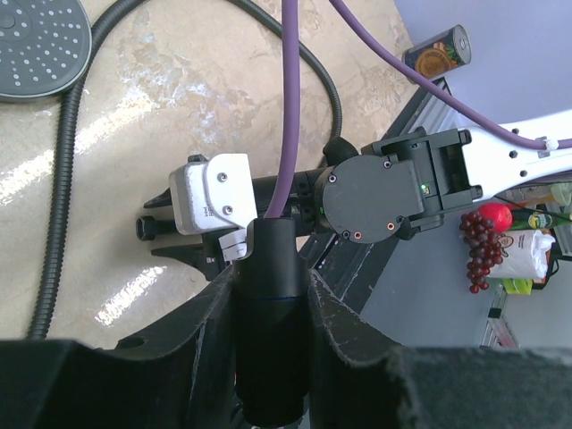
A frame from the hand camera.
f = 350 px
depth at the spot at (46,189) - 12 inches
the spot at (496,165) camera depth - 11 inches
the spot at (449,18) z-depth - 29 inches
